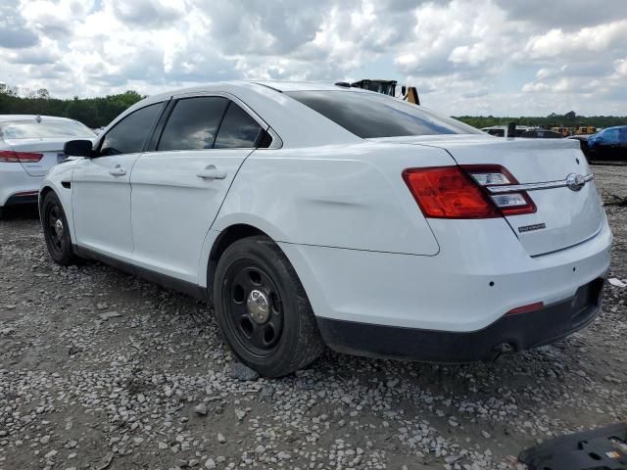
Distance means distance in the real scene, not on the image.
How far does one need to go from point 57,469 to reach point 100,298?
215 centimetres

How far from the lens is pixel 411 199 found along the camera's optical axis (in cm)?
201

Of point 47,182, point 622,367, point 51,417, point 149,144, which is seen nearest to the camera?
point 51,417

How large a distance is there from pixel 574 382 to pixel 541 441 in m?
0.64

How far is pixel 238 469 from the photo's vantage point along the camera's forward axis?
2043 mm

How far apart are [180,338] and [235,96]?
5.09 feet

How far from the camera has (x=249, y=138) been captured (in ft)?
9.17

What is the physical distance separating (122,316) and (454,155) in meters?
2.67

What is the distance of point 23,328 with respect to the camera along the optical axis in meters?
3.47

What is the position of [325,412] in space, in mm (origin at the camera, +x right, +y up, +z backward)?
(58, -844, -2432)

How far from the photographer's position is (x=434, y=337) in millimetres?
2057

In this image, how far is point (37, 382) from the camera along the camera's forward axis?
2729mm

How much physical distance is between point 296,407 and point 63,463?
1017mm

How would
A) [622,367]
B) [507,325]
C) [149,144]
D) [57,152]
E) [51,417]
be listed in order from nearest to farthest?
1. [507,325]
2. [51,417]
3. [622,367]
4. [149,144]
5. [57,152]

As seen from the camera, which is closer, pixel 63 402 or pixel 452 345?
pixel 452 345

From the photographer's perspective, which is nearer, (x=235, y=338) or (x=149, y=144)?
(x=235, y=338)

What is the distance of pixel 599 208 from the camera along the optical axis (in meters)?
2.60

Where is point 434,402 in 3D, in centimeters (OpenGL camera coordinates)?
(59, -82, -249)

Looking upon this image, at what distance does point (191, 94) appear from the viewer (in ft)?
11.0

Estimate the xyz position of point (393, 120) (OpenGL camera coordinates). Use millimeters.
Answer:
(434, 620, -2783)

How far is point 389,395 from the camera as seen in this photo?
2566mm

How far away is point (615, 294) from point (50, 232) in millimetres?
5008

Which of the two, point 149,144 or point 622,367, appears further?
point 149,144
